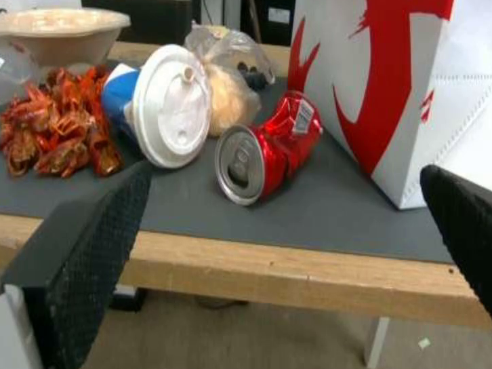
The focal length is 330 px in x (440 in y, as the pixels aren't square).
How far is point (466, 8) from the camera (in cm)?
25.5
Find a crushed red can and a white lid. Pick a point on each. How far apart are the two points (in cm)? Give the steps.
Crushed red can: at (256, 157), depth ~ 27.7 cm
White lid: at (171, 103), depth ~ 30.5 cm
Difference in the image plane ~ 8.7 cm
Depth difference = 30.5 - 27.7 = 2.8 cm
Straight-line distance = sqrt(difference in the image plane**2 + depth difference**2) = sqrt(8.7**2 + 2.8**2) = 9.1 cm
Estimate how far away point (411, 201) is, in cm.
30.5
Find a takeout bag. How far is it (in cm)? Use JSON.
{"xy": [437, 40], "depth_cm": 25.5}
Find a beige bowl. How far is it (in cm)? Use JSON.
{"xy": [59, 36], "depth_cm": 45.0}
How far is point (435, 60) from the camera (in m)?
0.259
